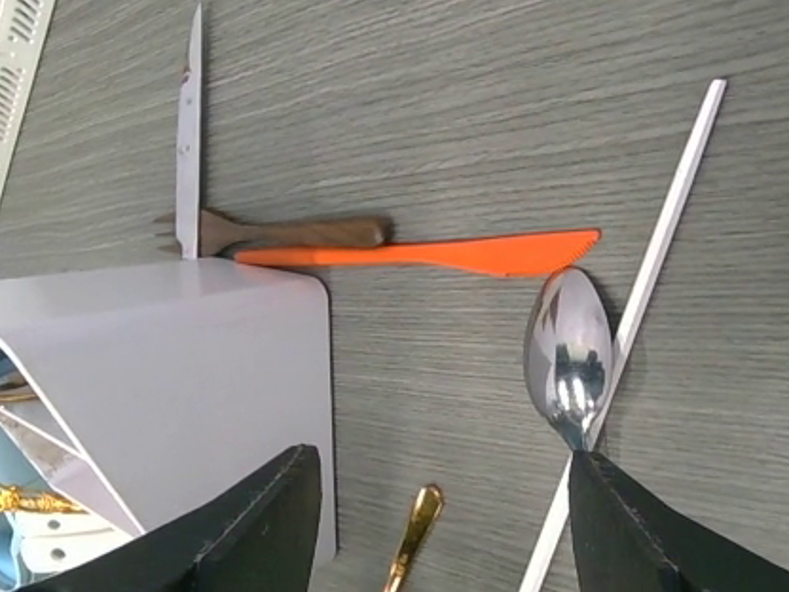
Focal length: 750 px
### Distance, the brown-handled fork near (365, 230) to the silver knife near (192, 78)? Report lengths in centimetres. No need to be exact. Number only.
13

### Which is nearer in depth, the brown-handled fork near (365, 230) or the white stick near (681, 186)?
white stick

### What size is the silver spoon near (568, 351) along its longest edge? Report lengths in centimetres. No need to be exact. Number only.
6

### Between the silver spoon near (568, 351) and the white stick near (681, 186), what's the distance? Report lengths in centimetres. No need to be exact. Number only.
6

### Given the silver spoon near (568, 351) and the silver knife near (192, 78), return the one farther from the camera.
silver knife

